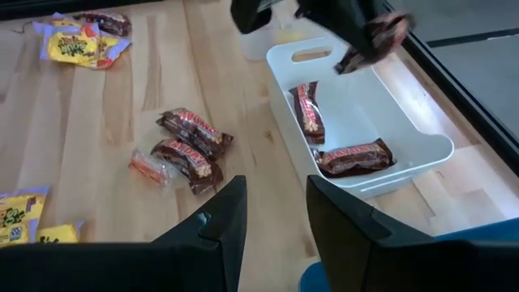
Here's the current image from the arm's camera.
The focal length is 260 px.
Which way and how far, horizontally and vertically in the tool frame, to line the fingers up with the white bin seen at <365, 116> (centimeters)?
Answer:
Go 13.5 centimetres right and 3.5 centimetres down.
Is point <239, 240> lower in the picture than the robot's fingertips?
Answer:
Yes.
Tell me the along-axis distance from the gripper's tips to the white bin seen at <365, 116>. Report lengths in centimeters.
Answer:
25.6 centimetres more.
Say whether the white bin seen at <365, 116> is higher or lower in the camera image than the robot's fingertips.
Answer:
The white bin seen at <365, 116> is higher in the camera image.
